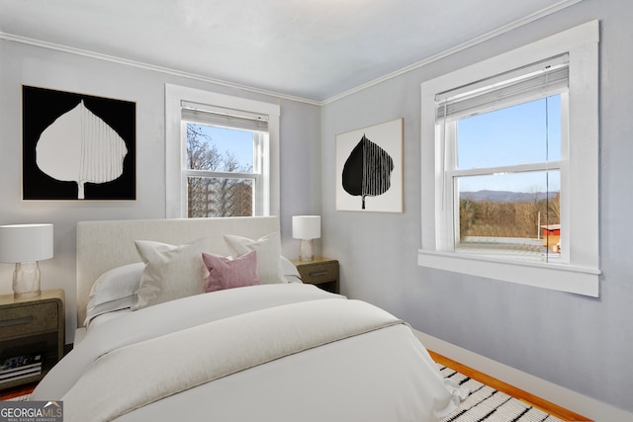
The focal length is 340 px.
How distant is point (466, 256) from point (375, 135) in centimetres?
144

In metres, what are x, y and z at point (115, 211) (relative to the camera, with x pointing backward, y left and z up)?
(-2.83, 1.70, 0.00)

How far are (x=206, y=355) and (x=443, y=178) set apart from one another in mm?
2274

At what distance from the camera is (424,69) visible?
113 inches

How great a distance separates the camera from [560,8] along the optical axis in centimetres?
204

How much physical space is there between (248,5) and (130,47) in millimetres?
1185

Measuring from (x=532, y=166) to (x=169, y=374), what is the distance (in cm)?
241

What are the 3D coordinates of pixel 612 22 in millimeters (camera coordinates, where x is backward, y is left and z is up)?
(-1862, -1644, 1048)

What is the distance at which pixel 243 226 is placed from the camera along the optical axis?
329 centimetres

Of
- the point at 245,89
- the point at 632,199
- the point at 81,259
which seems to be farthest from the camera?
the point at 245,89

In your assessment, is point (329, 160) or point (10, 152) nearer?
point (10, 152)

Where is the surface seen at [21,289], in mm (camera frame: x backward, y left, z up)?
(-2314, 2036, -539)

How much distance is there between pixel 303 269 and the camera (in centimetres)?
347

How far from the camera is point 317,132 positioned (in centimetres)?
402

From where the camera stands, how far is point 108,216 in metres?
2.80

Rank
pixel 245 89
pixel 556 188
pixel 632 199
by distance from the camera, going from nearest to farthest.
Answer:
1. pixel 632 199
2. pixel 556 188
3. pixel 245 89

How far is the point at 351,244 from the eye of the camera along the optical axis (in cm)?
362

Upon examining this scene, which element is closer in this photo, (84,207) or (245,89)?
(84,207)

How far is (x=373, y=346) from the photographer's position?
1527 mm

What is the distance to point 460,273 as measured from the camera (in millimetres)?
2621

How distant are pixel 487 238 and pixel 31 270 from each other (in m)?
3.33

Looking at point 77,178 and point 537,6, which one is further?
point 77,178

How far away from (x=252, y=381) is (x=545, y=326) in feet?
6.37
